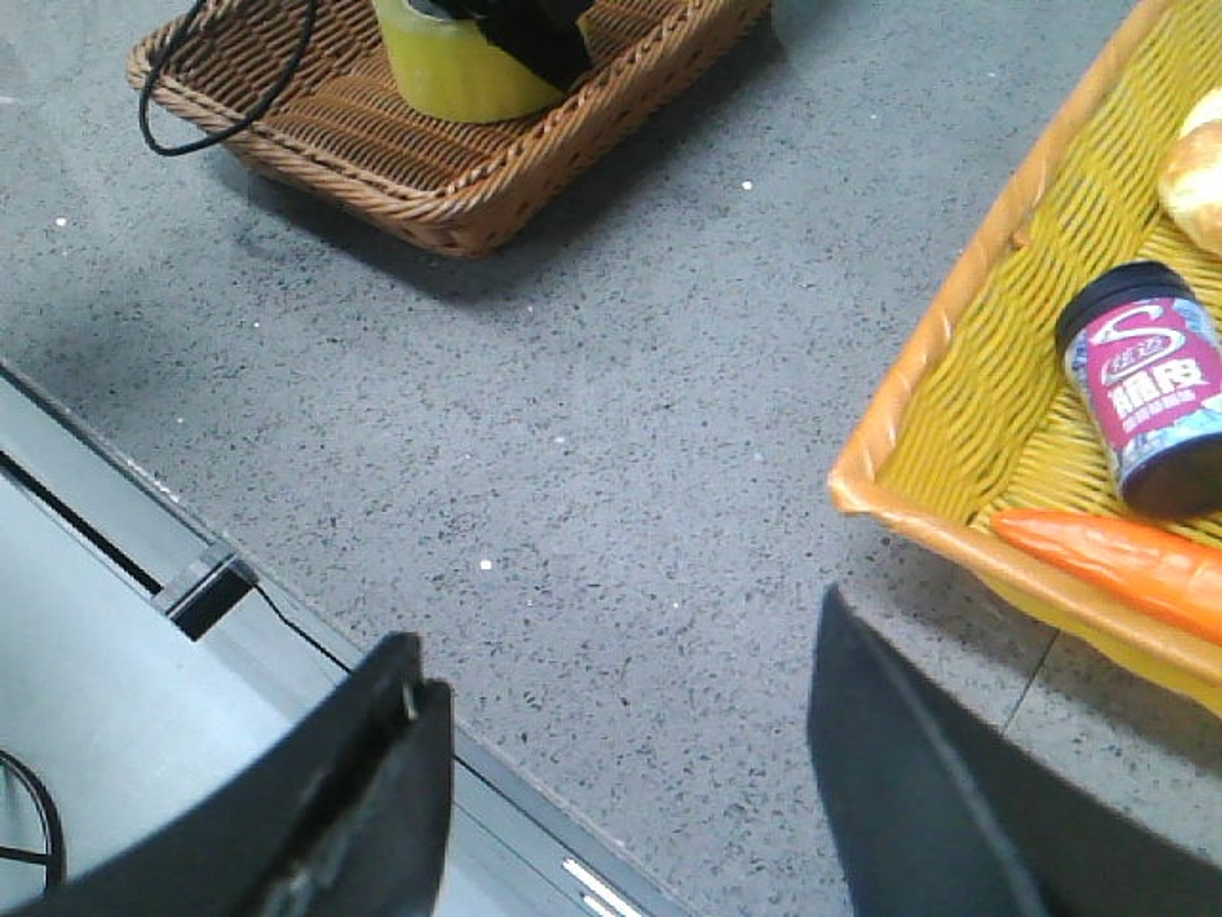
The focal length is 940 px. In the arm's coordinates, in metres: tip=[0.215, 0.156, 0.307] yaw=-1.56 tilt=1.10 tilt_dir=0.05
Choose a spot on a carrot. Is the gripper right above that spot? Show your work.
Carrot: at (1165, 574)
Where the gripper would land: below the picture
Error right in the picture: about 0.150 m
Error up in the picture: about 0.104 m
Picture right, in the arm's axes = (cos(yaw), sin(yaw)) = (cos(-1.56), sin(-1.56)) = (0.011, -1.000)
Picture up, in the arm's axes = (-sin(yaw), cos(yaw)) = (1.000, 0.011)
Move = error right * picture right + error up * picture up = 0.150 * (0.011, -1.000) + 0.104 * (1.000, 0.011) = (0.106, -0.149) m
Goal = tip + move = (0.215, 0.156) + (0.106, -0.149) = (0.321, 0.007) m
Distance to move = sqrt(0.106^2 + (-0.149)^2) = 0.183 m
Lined up (within 0.02 m)? 0.183 >= 0.02, so no
